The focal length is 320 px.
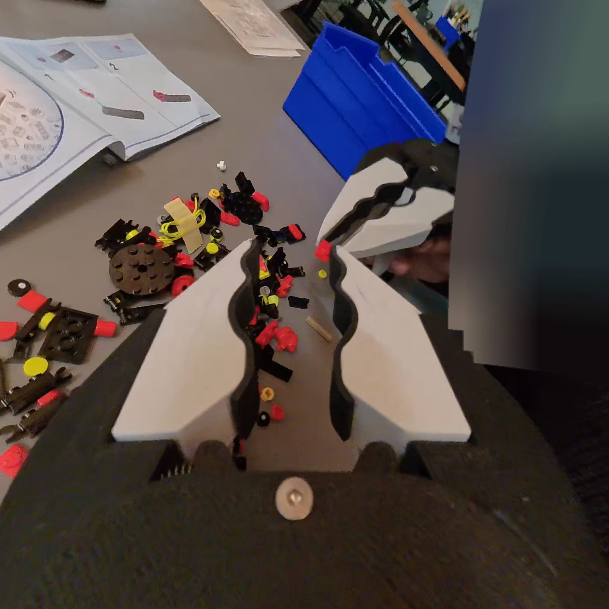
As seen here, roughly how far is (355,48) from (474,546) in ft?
1.782

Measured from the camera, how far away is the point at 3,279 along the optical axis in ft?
0.468

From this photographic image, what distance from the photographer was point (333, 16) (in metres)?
3.832

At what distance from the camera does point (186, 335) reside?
0.086 metres

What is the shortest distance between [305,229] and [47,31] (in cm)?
24.5

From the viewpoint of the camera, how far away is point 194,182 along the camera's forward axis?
24.2 cm

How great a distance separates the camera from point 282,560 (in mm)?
47

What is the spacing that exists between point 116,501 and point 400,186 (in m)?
0.216

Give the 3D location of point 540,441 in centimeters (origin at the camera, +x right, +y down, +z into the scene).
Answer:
(4.5, 2.6, 6.5)

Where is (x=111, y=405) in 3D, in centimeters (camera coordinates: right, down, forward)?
(-4.1, 2.1, 7.0)

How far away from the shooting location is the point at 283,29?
0.544 m

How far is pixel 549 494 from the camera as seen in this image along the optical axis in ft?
0.190

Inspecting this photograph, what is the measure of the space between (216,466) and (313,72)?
418 millimetres

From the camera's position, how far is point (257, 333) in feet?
0.697

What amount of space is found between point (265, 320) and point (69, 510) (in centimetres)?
17.0

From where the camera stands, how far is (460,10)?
1903 mm

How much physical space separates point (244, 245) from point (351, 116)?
1.034ft

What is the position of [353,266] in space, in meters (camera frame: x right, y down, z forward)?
(0.017, -0.015, 0.115)
